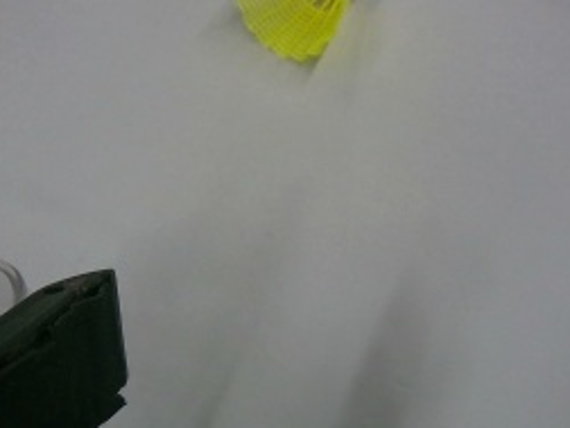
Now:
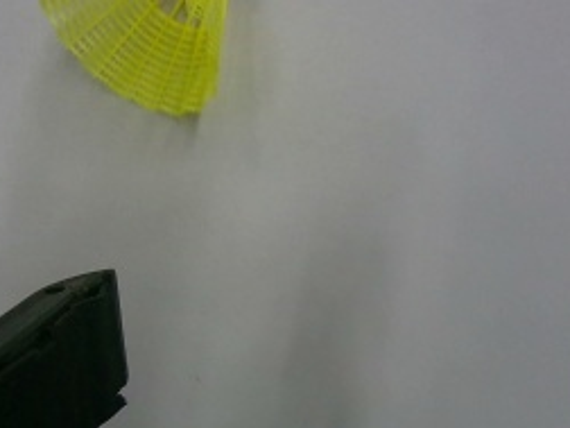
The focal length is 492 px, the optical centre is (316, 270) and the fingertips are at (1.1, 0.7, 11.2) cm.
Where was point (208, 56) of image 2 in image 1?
[333, 27]
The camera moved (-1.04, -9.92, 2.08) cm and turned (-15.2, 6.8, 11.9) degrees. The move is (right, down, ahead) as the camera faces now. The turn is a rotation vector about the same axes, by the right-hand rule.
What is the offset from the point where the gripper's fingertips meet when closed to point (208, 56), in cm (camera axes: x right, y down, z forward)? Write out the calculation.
In image 1: (333, 27)
Lens distortion: small
With the camera's turn undone = (333, 27) rotated by (15.2, -6.8, -11.9) degrees = (195, -159)
Parallax in y = -159 - 56 = -215 px
Pixels from centre = -159 - 270 = -429 px
Depth = (focal length * move down - pixels from centre * move ahead) / parallax = (492 * (-9.92) - (-429) * 2.08) / (-215) = (-4880.64 - (-892.32)) / (-215) = -3988.32 / (-215) = 18.6 cm
Right of the camera = (x - centre x) * depth / focal length = (208 - 316) * 18.6 / 492 = -4.1 cm
Down from the camera = (y - centre y) * depth / focal length = (56 - 270) * 18.6 / 492 = -8.1 cm
Offset = (right, down, depth) - fingertips = (-4.1, -8.1, 18.6) - (1.1, 0.7, 11.2) = (-5.2, -8.8, 7.4) cm
Between the fingers? no
